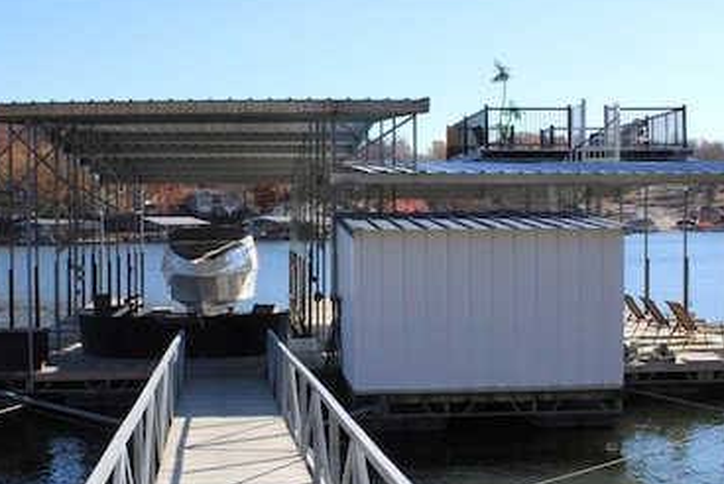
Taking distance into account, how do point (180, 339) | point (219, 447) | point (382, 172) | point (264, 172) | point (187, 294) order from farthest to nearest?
point (264, 172) → point (187, 294) → point (382, 172) → point (180, 339) → point (219, 447)

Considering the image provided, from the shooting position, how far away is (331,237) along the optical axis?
14896mm

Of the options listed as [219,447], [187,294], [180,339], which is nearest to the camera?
[219,447]

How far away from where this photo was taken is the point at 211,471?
317 inches

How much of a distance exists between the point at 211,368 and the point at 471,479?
455cm

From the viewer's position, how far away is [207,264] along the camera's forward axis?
19887 mm

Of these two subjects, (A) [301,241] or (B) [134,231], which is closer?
(A) [301,241]

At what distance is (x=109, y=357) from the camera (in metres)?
15.7

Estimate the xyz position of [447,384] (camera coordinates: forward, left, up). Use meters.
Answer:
(13.05, -1.17, -1.98)

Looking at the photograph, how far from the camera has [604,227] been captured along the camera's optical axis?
13.3 m

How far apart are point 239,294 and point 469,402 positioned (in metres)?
8.91

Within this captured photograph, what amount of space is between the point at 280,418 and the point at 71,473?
355 centimetres

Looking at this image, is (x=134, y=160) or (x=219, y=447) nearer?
(x=219, y=447)

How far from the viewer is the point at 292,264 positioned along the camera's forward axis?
2458 cm

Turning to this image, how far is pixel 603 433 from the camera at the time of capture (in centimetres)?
1425

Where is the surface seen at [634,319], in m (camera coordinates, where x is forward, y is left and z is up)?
(22.17, -6.20, -1.79)

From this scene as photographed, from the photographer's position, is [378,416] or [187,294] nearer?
[378,416]

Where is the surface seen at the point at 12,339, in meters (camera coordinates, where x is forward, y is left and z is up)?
(14.22, 5.51, -1.54)

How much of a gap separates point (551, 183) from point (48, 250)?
57610 mm

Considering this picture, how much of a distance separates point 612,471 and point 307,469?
5.66 m

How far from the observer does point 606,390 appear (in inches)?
531

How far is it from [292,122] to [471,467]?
674cm

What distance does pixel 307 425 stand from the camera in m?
8.58
